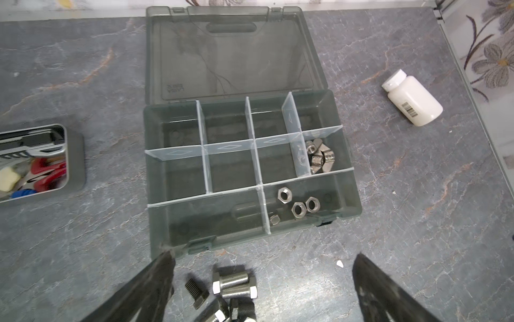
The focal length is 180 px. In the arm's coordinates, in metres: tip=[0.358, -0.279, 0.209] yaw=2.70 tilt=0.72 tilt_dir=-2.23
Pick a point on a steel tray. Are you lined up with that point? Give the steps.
Steel tray: at (75, 167)
Going straight down, the gripper lands at: (238, 223)
Error right in the image: about -0.229 m
Error up in the image: about 0.073 m
Image right, in the arm's axes = (cos(yaw), sin(yaw)) = (cos(2.70), sin(2.70)) = (-0.904, 0.427)
Image up, in the arm's axes = (-sin(yaw), cos(yaw)) = (-0.427, -0.904)
Move = error right * image right + error up * image up = -0.229 * (-0.904, 0.427) + 0.073 * (-0.427, -0.904) = (0.176, -0.164) m
Goal = tip + move = (0.358, -0.279) + (0.176, -0.164) = (0.534, -0.443) m
Distance to move = sqrt(0.176^2 + (-0.164)^2) = 0.241 m
Lined up (within 0.02 m)? 0.241 >= 0.02, so no
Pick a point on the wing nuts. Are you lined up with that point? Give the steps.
Wing nuts: at (318, 157)
Going straight down, the gripper lands at: (238, 223)
Error right in the image: about 0.131 m
Error up in the image: about 0.099 m
Image right, in the arm's axes = (cos(yaw), sin(yaw)) = (cos(2.70), sin(2.70)) = (-0.904, 0.427)
Image up, in the arm's axes = (-sin(yaw), cos(yaw)) = (-0.427, -0.904)
Move = error right * image right + error up * image up = 0.131 * (-0.904, 0.427) + 0.099 * (-0.427, -0.904) = (-0.161, -0.034) m
Goal = tip + move = (0.358, -0.279) + (-0.161, -0.034) = (0.197, -0.313) m
Distance to move = sqrt((-0.161)^2 + (-0.034)^2) = 0.165 m
Lined up (within 0.02 m)? 0.165 >= 0.02, so no
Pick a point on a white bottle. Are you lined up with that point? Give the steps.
White bottle: at (414, 98)
Going straight down, the gripper lands at: (238, 223)
Error right in the image: about 0.319 m
Error up in the image: about 0.207 m
Image right, in the arm's axes = (cos(yaw), sin(yaw)) = (cos(2.70), sin(2.70)) = (-0.904, 0.427)
Image up, in the arm's axes = (-sin(yaw), cos(yaw)) = (-0.427, -0.904)
Move = error right * image right + error up * image up = 0.319 * (-0.904, 0.427) + 0.207 * (-0.427, -0.904) = (-0.377, -0.051) m
Goal = tip + move = (0.358, -0.279) + (-0.377, -0.051) = (-0.019, -0.330) m
Distance to move = sqrt((-0.377)^2 + (-0.051)^2) = 0.380 m
Lined up (within 0.02 m)? 0.380 >= 0.02, so no
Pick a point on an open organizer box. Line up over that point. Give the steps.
Open organizer box: at (194, 223)
Going straight down, the gripper lands at: (238, 223)
Error right in the image: about -0.067 m
Error up in the image: about 0.001 m
Image right, in the arm's axes = (cos(yaw), sin(yaw)) = (cos(2.70), sin(2.70)) = (-0.904, 0.427)
Image up, in the arm's axes = (-sin(yaw), cos(yaw)) = (-0.427, -0.904)
Move = error right * image right + error up * image up = -0.067 * (-0.904, 0.427) + 0.001 * (-0.427, -0.904) = (0.060, -0.030) m
Goal = tip + move = (0.358, -0.279) + (0.060, -0.030) = (0.418, -0.309) m
Distance to move = sqrt(0.060^2 + (-0.030)^2) = 0.067 m
Lined up already (within 0.02 m)? 0.067 >= 0.02, so no
